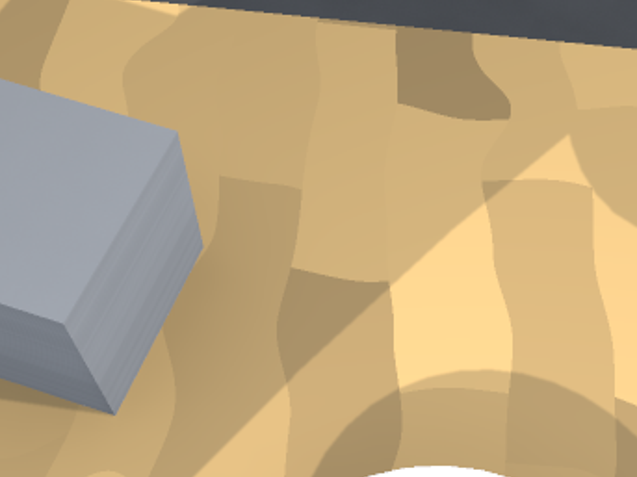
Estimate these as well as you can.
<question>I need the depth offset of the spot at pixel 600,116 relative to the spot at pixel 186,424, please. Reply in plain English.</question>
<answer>Seen from the camera, the spot at pixel 600,116 lies further off than the spot at pixel 186,424 by about 6.1cm.</answer>
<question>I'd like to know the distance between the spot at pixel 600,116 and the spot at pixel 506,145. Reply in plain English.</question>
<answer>Taking depth into account, the spot at pixel 600,116 and the spot at pixel 506,145 are 3.8cm apart.</answer>
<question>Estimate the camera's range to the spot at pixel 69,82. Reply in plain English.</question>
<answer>The estimated depth of the spot at pixel 69,82 from the camera is 30.3cm.</answer>
